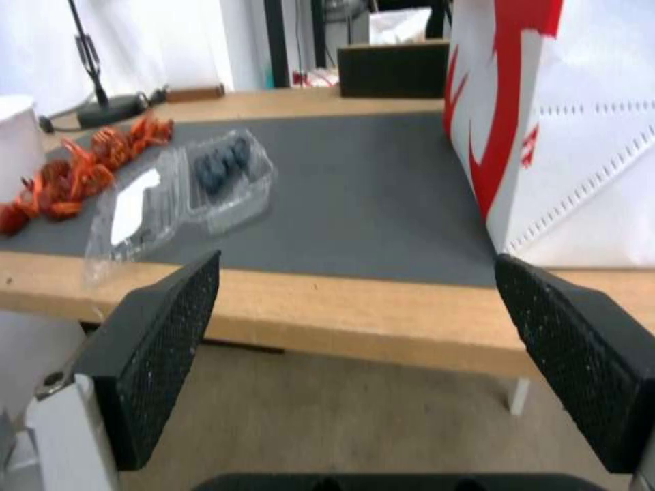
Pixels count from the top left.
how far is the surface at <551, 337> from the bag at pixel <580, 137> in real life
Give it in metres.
approximately 0.184 metres
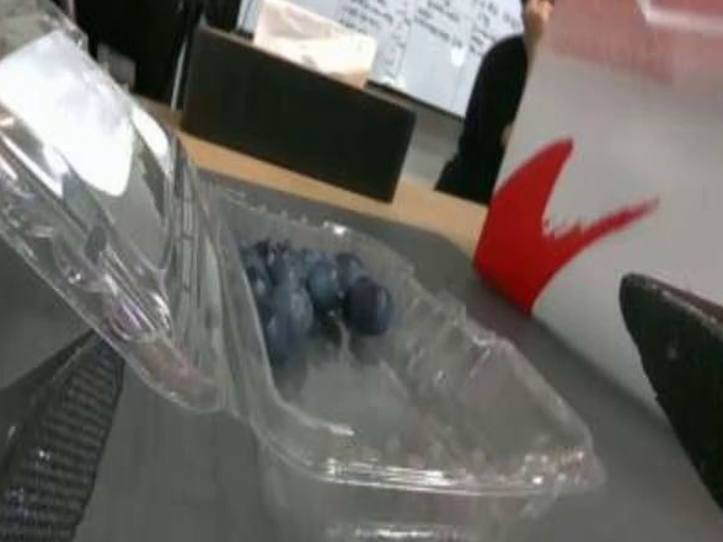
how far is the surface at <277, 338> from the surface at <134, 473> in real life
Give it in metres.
approximately 0.080 metres
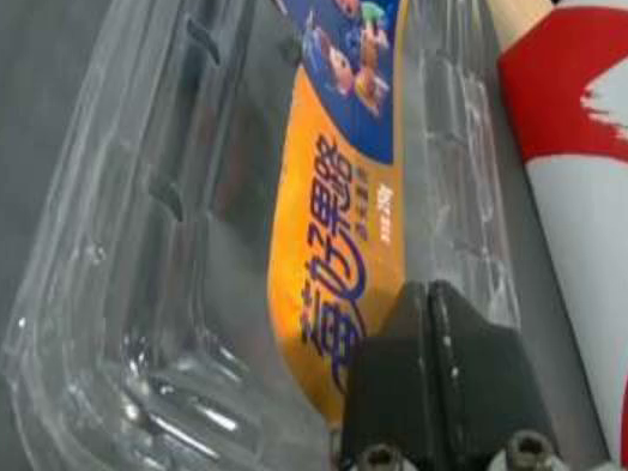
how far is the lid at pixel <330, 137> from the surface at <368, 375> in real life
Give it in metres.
approximately 0.059 metres
